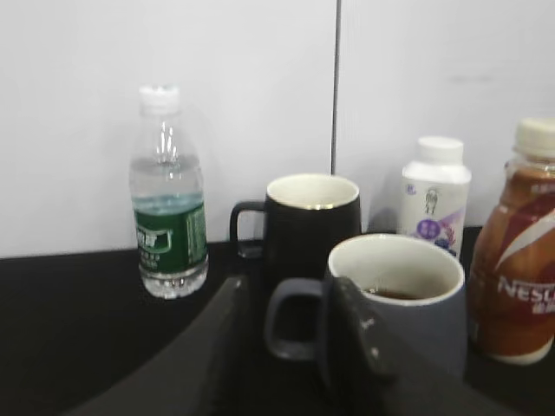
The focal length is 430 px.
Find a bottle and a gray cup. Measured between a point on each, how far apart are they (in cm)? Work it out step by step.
Bottle: pixel (165, 171), depth ≈ 34.2 cm
Gray cup: pixel (390, 264), depth ≈ 28.8 cm
Difference in the image plane ≈ 17.9 cm
Depth difference = 34.2 − 28.8 = 5.4 cm
Straight-line distance = √(difference in the image plane² + depth difference²) = √(17.9² + 5.4²) = 18.7 cm
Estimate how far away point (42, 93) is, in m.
0.40
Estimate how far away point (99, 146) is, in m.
0.42
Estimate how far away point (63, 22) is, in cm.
37.7
